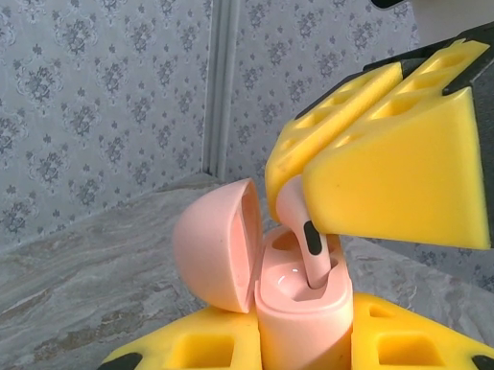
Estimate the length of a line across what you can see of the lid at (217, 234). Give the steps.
Real span ≈ 2.6 cm
Edge pixels: (217, 189), (217, 307)
Span in pixels = 307 − 189 = 118 px
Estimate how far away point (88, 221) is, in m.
0.632
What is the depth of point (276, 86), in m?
0.798
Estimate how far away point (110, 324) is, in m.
0.452
